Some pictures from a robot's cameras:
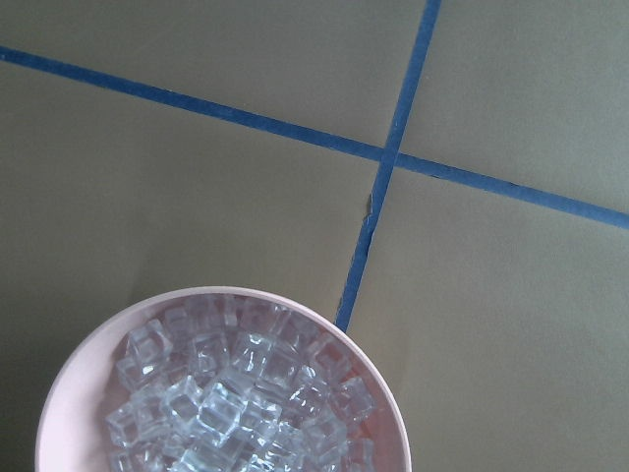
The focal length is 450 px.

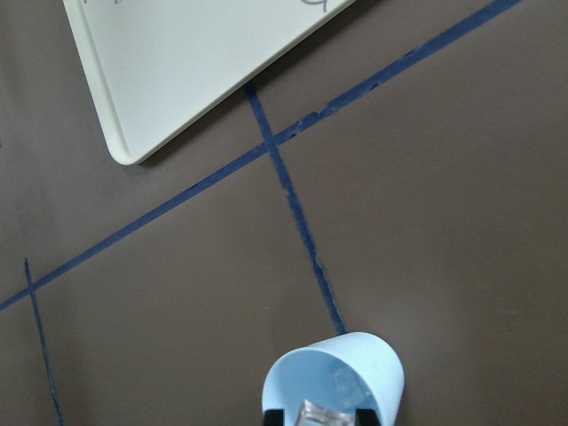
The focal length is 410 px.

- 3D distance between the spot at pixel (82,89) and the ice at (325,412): 436 millimetres
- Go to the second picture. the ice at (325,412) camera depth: 175 millimetres
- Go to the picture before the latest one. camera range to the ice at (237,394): 271 millimetres
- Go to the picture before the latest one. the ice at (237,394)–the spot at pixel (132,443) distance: 78 millimetres
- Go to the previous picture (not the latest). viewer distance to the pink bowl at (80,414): 270 millimetres
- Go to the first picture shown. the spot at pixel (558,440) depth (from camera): 332 millimetres
